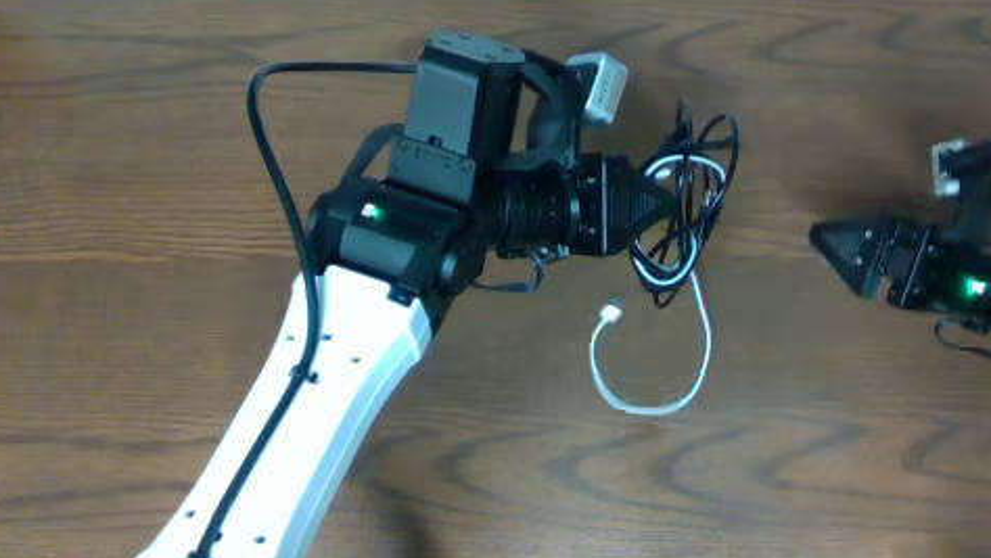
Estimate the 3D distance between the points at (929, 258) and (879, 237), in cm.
3.9
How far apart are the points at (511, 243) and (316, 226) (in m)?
0.14
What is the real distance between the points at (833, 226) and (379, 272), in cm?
40.8
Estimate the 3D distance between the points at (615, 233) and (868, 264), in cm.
22.5
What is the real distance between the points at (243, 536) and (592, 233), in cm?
28.3
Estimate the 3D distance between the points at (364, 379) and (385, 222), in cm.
8.3
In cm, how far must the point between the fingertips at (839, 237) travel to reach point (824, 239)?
4.4
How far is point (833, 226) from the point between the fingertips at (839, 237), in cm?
4.6
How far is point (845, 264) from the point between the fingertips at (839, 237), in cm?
6.7
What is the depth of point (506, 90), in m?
0.53
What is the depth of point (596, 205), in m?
0.60
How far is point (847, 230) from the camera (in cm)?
74.0
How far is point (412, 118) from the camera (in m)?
0.52
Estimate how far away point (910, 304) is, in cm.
70.8
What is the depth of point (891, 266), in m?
0.71
